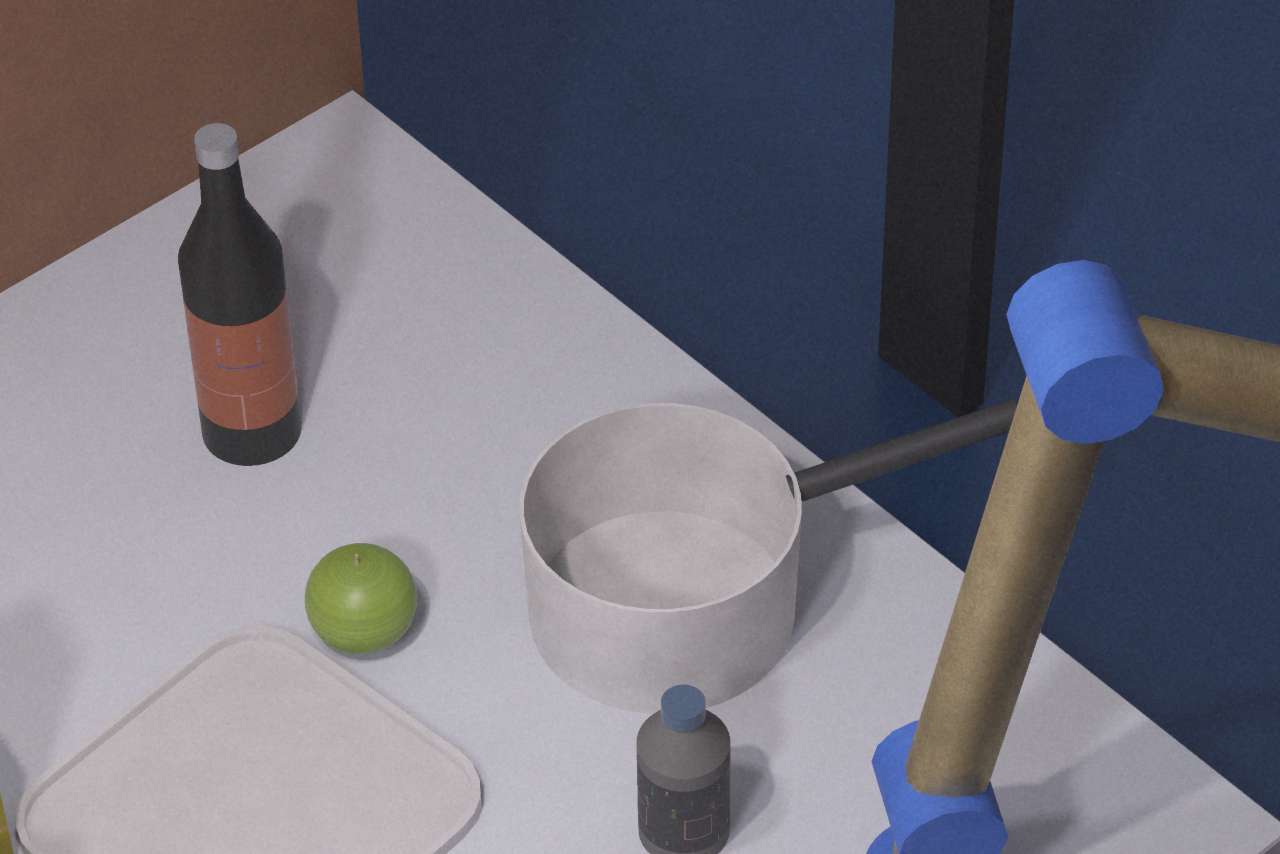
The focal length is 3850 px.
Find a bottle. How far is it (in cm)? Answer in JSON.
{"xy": [683, 776], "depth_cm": 257.8}
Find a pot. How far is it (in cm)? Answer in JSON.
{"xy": [681, 545], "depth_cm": 284.6}
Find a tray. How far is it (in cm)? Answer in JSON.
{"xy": [254, 765], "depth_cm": 271.0}
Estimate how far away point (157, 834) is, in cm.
267.0
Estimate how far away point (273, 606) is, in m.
2.815
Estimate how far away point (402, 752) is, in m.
2.717
